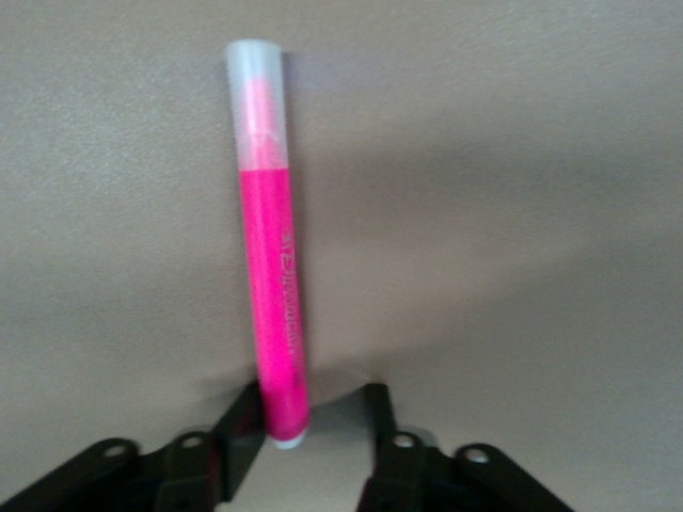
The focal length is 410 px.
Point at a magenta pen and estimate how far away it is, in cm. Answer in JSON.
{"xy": [272, 288], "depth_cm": 12.6}
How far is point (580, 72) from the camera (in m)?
0.127
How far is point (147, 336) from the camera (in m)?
0.146
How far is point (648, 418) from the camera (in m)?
0.157
